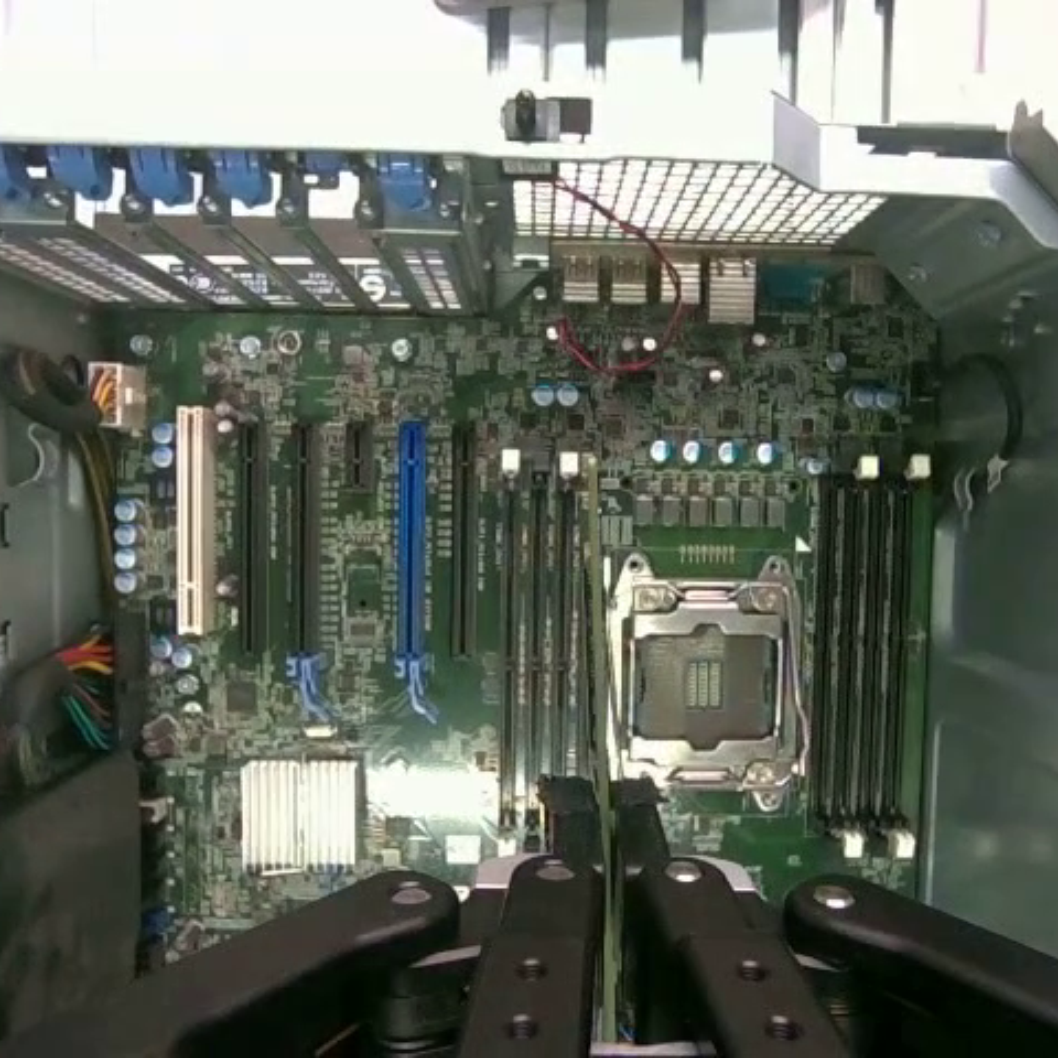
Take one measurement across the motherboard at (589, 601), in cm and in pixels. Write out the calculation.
Real span ≈ 31.3 cm
Edges: (142, 636), (927, 576)
Span in the image = √((927 − 142)² + (636 − 576)²) = 787 px
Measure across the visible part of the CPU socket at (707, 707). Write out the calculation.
Real span ≈ 8.3 cm
Edges: (707, 580), (707, 787)
Span in the image = 787 − 580 = 207 px
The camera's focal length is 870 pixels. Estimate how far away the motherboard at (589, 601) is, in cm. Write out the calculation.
Distance from the camera = focal length × real span ÷ span in the image = 870 × 31.3 ÷ 787 = 34.6 cm
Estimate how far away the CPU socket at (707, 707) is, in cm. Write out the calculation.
Distance from the camera = focal length × real span ÷ span in the image = 870 × 8.3 ÷ 207 = 34.9 cm
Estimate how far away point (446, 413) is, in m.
0.341
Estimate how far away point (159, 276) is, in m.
0.287
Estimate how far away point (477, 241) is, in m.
0.265
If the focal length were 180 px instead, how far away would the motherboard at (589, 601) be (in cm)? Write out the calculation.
Distance from the camera = focal length × real span ÷ span in the image = 180 × 31.3 ÷ 787 = 7.2 cm
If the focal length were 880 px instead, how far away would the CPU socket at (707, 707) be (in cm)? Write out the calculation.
Distance from the camera = focal length × real span ÷ span in the image = 880 × 8.3 ÷ 207 = 35.3 cm
